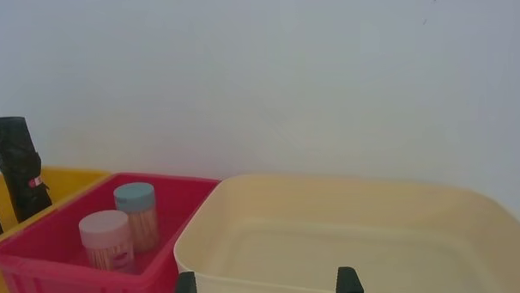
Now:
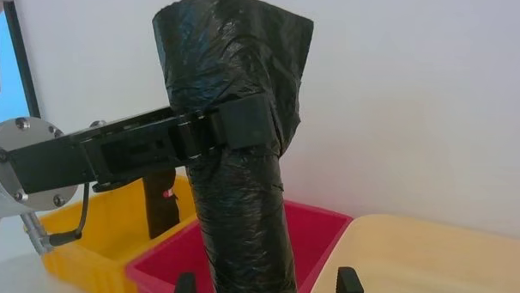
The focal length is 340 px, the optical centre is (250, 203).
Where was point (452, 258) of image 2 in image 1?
[307, 202]
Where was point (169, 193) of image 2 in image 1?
[36, 182]
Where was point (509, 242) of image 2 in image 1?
[344, 181]
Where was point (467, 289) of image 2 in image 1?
[322, 226]
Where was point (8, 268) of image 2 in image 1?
out of view
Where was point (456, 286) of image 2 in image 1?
[313, 225]
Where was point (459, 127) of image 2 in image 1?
[295, 90]
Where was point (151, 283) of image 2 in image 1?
[16, 262]
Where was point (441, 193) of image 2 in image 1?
[292, 149]
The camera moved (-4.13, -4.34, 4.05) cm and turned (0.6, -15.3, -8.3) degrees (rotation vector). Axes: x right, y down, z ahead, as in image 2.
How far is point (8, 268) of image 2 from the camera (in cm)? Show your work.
Match in image 1: out of view, so can't triangulate
Estimated depth ≈ 45.7 cm
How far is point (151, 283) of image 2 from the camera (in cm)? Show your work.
Match in image 1: (16, 262)
Lens distortion: small
With the camera's turn undone = (16, 262) rotated by (-0.6, 15.3, 8.3) degrees = (126, 234)
Disparity in y = 234 − 283 = -49 px
Pixels from centre = 234 − 203 = 31 px
Depth = (focal length × move down − pixels from centre × move ahead) / disparity = (340 × (-4.34) − 31 × 4.05) / (-49) = (-1475.6 − 125.55) / (-49) = -1601.15 / (-49) = 32.7 cm
